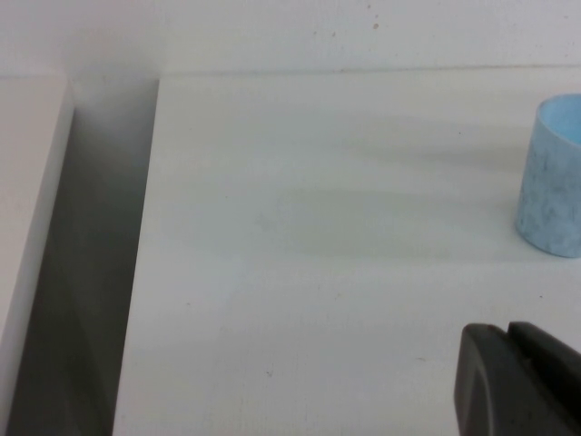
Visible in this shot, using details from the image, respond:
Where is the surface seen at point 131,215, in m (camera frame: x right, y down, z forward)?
(-0.185, -0.011, 0.652)

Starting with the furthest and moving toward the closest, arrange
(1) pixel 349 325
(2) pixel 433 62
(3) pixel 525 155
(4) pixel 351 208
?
(2) pixel 433 62 → (3) pixel 525 155 → (4) pixel 351 208 → (1) pixel 349 325

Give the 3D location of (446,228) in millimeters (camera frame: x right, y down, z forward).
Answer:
(113, 2, 390)

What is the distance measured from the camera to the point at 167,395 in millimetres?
281

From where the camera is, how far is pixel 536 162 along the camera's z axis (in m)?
0.34

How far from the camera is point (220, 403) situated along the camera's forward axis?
27.8 cm

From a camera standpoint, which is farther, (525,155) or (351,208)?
(525,155)

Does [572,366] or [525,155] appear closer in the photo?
[572,366]

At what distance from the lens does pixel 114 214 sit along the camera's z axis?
64.8cm

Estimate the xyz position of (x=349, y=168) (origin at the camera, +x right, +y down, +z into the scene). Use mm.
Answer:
(51, -46, 441)

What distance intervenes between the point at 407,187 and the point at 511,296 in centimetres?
12.0

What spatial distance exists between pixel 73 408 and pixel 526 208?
73.5cm

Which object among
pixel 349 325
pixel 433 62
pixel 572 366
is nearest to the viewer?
pixel 572 366

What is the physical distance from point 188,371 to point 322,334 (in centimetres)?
7.7

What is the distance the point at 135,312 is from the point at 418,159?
10.26 inches

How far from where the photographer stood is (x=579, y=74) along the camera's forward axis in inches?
23.20

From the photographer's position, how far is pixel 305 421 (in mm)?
273

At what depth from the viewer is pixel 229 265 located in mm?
354

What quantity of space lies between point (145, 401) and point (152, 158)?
0.22 m

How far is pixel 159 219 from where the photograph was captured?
0.39 metres

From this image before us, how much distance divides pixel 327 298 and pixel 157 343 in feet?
0.34

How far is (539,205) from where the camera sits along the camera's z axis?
348 millimetres

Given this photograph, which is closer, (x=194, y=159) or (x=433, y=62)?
(x=194, y=159)
